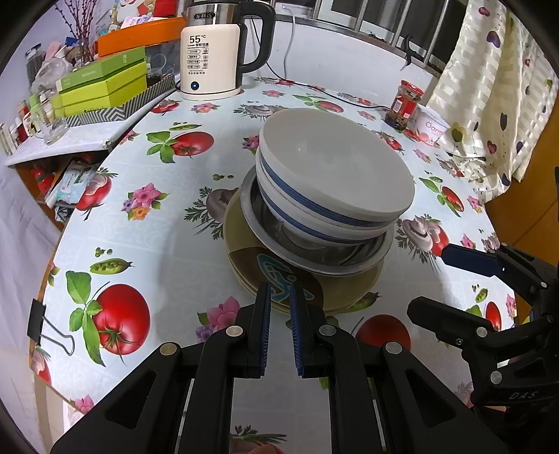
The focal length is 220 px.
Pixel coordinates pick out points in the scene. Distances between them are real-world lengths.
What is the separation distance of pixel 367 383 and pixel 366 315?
14.8cm

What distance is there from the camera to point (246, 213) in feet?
0.480

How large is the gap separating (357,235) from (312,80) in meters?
0.717

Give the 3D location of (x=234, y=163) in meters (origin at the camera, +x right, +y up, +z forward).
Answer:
(-0.057, 0.092, 0.266)

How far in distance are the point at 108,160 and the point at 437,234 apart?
1.682 feet

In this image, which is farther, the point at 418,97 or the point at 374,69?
the point at 374,69

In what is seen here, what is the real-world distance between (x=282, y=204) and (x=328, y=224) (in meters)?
0.026

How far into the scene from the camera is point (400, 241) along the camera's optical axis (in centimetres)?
23.9

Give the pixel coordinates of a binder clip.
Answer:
(38, 318)

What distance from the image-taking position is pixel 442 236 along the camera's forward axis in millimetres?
260

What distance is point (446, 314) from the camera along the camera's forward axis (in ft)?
0.269

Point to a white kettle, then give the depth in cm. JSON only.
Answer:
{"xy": [217, 59], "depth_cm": 31.0}

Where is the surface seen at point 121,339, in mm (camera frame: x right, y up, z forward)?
(-137, -92, 134)

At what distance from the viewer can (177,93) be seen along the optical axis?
39.5 cm

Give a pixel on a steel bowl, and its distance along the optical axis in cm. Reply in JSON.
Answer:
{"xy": [335, 260], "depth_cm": 14.6}

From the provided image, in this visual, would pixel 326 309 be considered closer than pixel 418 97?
Yes

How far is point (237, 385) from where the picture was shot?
0.135m

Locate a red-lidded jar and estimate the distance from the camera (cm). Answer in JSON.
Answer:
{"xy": [404, 105], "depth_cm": 39.6}

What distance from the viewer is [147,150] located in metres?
0.263

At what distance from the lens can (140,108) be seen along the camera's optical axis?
35.1cm
